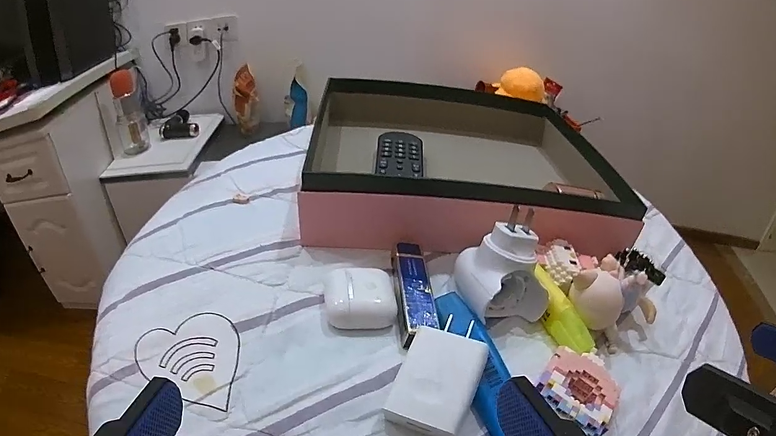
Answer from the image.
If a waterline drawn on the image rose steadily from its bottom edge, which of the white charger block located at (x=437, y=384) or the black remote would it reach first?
the white charger block
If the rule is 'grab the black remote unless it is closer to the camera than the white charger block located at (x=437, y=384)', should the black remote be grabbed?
yes
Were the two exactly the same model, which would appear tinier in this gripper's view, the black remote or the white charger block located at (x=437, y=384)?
the black remote
